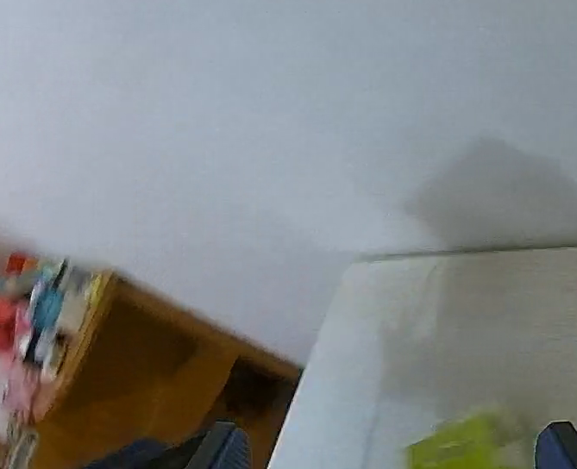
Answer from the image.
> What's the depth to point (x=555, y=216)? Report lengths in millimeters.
280 mm
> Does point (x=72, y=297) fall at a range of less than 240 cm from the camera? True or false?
true
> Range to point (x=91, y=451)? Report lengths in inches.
52.7 in
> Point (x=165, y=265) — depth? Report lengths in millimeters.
857 mm
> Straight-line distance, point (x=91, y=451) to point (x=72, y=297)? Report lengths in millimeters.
467 mm
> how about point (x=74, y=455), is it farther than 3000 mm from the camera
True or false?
false
